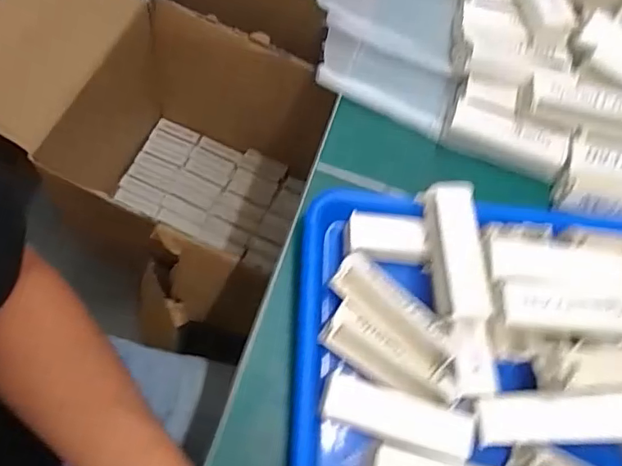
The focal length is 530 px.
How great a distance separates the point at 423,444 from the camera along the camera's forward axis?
0.393 metres

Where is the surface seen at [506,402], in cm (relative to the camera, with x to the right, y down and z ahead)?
(13.6, 12.0, 40.8)

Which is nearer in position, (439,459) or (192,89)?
(439,459)

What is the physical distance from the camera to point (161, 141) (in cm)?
118.0

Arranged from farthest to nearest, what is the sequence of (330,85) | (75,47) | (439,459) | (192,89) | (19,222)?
(192,89)
(75,47)
(330,85)
(439,459)
(19,222)

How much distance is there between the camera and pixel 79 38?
94.1 centimetres

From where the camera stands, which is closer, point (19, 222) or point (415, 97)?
point (19, 222)

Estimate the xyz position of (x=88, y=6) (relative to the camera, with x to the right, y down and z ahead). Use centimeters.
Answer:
(-39.8, -40.5, 89.6)

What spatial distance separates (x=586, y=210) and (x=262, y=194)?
2.551ft

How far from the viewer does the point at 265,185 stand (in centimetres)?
119.1

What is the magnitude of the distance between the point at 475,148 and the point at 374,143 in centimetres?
9.0

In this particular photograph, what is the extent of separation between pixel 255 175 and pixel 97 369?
0.884 m

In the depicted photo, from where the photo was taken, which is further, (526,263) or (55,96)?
(55,96)

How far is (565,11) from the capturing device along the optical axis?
523mm

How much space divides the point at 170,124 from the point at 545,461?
3.321 ft

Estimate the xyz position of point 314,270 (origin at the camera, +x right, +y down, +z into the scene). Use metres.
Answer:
(0.001, 0.030, 0.441)

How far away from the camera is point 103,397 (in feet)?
1.085

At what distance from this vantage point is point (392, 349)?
407 millimetres

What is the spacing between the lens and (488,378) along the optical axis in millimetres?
417

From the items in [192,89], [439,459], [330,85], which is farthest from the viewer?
[192,89]

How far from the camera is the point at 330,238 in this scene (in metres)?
0.472

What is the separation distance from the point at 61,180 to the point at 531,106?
603mm
